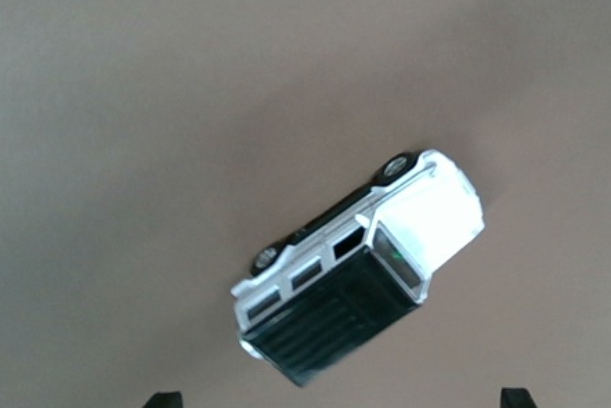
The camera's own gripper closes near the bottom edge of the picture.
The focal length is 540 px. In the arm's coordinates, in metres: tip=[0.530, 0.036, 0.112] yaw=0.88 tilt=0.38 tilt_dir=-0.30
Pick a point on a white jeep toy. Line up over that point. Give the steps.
White jeep toy: pixel (358, 269)
Going straight down, the gripper lands at: (326, 258)
Error right in the image ≈ 0.013 m
Error up in the image ≈ -0.002 m
Image right, in the arm's axes = (cos(yaw), sin(yaw)) = (cos(0.88), sin(0.88)) = (0.637, 0.771)
Image up, in the arm's axes = (-sin(yaw), cos(yaw)) = (-0.771, 0.637)
Move = error right * image right + error up * image up = 0.013 * (0.637, 0.771) + (-0.002) * (-0.771, 0.637) = (0.010, 0.009) m
New position = tip + move = (0.530, 0.036) + (0.010, 0.009) = (0.540, 0.045) m
Length of the move = sqrt(0.010^2 + 0.009^2) = 0.013 m
Lined up already (within 0.02 m)? 0.013 < 0.02, so yes
